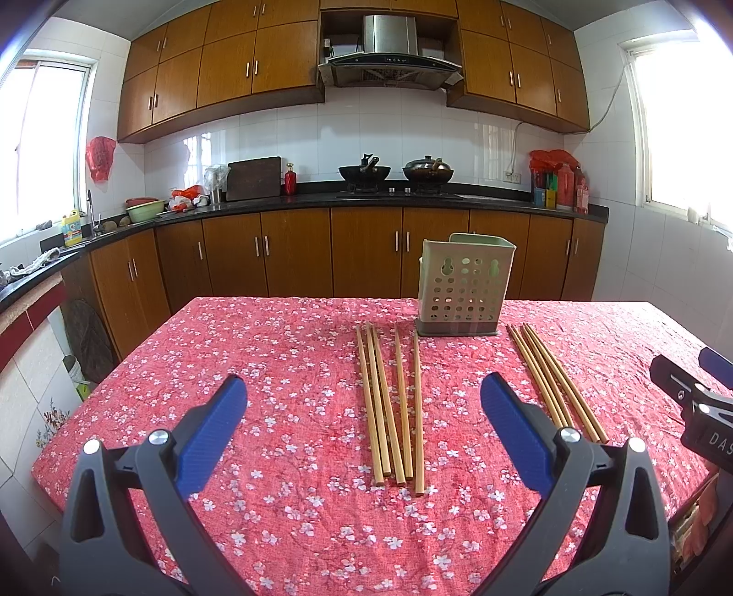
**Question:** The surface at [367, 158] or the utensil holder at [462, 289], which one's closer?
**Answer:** utensil holder at [462, 289]

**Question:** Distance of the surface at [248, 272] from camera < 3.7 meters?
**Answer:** Yes

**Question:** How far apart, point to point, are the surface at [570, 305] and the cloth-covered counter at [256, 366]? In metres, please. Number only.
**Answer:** 0.63

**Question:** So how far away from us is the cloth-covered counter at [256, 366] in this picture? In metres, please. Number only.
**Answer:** 0.34

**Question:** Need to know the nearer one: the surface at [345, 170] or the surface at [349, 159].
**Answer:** surface at [345, 170]

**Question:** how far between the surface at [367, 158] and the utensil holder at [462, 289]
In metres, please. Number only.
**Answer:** 1.44

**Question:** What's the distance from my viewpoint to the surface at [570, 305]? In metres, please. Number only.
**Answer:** 0.51

